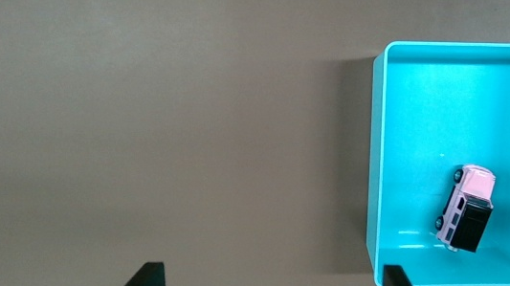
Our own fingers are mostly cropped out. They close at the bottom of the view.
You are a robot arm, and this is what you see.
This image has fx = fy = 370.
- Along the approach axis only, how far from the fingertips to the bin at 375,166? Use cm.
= 33.8
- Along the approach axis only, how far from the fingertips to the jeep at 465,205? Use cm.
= 35.8
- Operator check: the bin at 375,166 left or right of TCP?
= right
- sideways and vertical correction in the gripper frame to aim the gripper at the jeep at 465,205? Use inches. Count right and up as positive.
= [9.8, -3.1]
